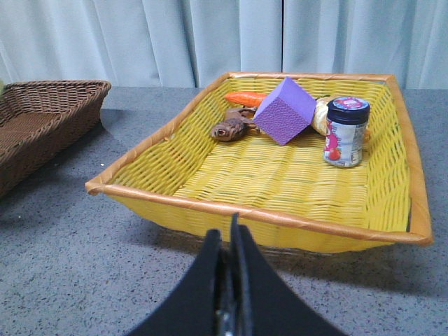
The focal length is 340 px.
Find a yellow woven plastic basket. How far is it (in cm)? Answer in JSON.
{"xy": [184, 180], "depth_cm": 43.8}
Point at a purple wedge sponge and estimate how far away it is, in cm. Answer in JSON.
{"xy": [285, 112], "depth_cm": 46.6}
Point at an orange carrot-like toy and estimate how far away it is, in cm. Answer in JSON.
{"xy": [248, 98], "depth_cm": 56.2}
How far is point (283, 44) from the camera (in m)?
0.685
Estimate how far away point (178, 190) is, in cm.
42.2
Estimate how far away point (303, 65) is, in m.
0.703
